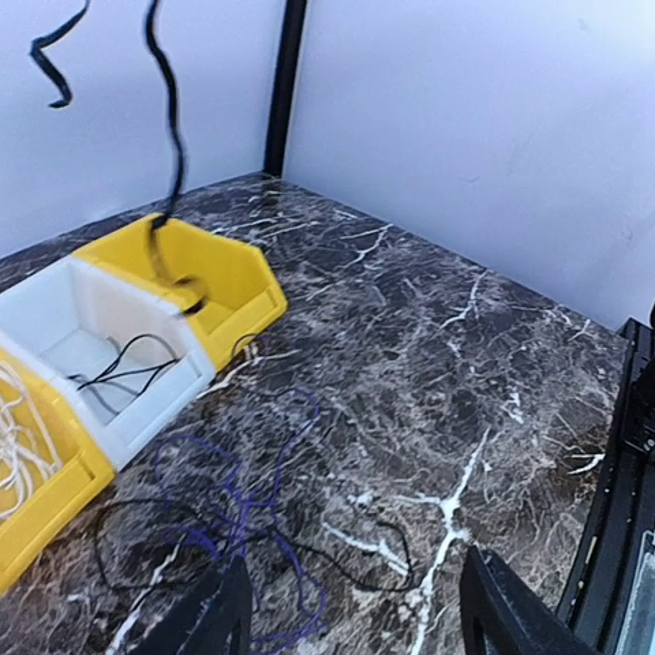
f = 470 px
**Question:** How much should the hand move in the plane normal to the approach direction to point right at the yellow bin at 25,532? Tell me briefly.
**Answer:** Move the gripper 7.7in to the left and 4.4in down.

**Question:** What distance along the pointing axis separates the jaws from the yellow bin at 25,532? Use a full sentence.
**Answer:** Along the tool axis, the yellow bin at 25,532 sits beyond the tool tip by 3.3in.

